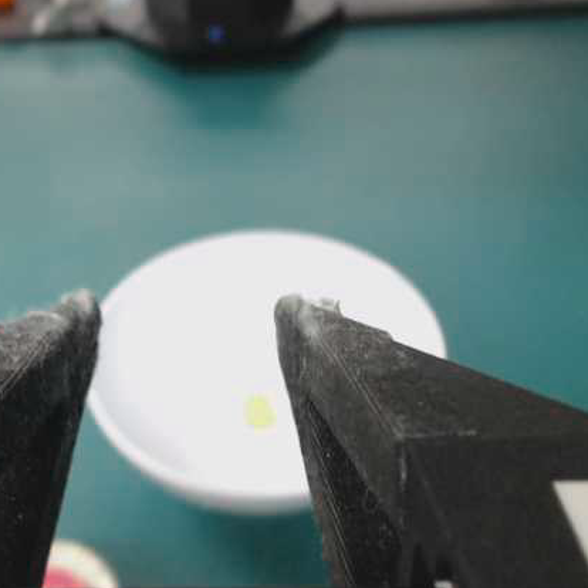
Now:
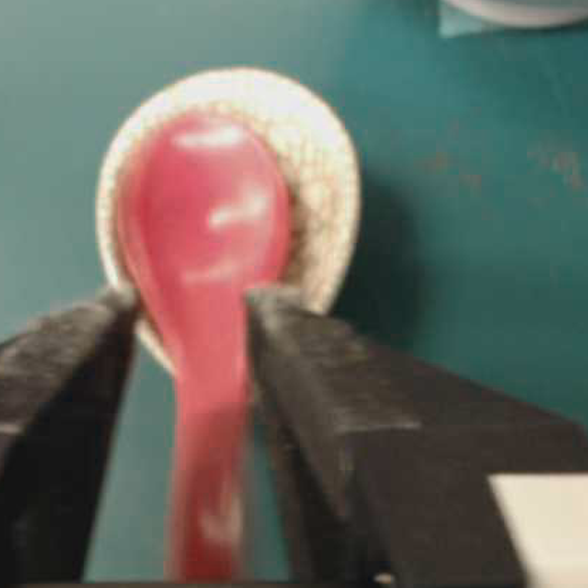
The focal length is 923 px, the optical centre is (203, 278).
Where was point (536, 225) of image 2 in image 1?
out of view
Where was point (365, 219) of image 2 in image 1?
out of view
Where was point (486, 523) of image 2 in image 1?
on the gripper
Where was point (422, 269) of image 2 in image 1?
out of view
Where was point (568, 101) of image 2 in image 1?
[276, 571]
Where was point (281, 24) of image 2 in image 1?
[105, 497]
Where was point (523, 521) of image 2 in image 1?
on the gripper
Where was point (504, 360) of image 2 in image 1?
out of view
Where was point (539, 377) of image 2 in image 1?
out of view
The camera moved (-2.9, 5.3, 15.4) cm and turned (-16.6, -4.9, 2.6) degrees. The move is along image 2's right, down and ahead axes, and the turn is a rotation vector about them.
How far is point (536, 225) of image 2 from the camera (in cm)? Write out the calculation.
Same point in image 1: out of view, so can't triangulate
Estimated depth ≈ 22.7 cm
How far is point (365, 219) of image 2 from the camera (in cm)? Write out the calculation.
Same point in image 1: out of view, so can't triangulate
Estimated depth ≈ 23.6 cm
